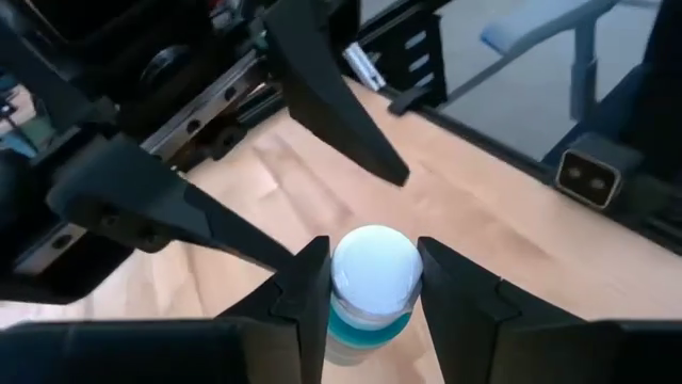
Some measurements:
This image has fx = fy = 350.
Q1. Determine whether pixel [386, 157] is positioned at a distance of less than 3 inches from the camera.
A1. no

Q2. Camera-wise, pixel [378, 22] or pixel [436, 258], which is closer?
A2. pixel [436, 258]

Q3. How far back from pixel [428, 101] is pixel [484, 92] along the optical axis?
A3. about 48.0 inches

